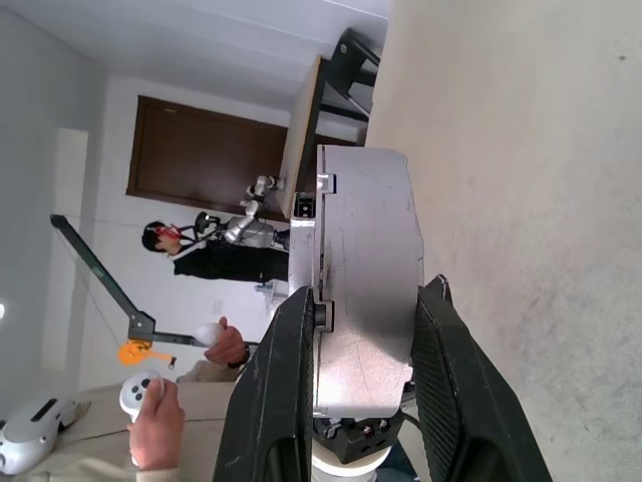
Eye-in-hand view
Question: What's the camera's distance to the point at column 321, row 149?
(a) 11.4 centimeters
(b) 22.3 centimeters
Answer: a

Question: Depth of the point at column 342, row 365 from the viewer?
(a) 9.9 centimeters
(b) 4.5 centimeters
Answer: a

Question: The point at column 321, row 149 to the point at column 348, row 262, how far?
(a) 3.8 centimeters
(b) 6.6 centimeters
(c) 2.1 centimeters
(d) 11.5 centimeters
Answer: a

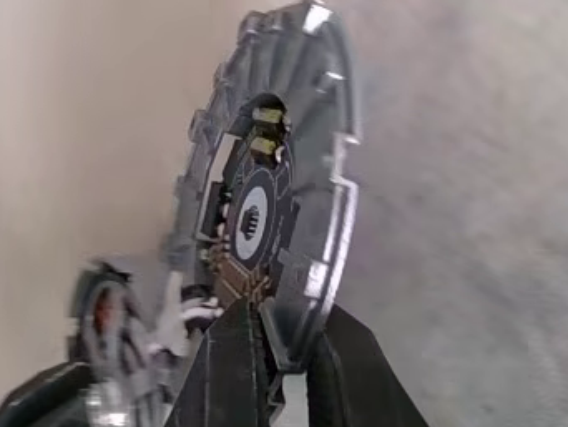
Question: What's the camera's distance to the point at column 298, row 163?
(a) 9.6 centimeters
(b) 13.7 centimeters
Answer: a

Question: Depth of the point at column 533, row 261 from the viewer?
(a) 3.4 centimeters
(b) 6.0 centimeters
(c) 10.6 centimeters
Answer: c

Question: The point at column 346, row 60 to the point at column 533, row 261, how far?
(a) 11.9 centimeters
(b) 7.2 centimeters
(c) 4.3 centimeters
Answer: c

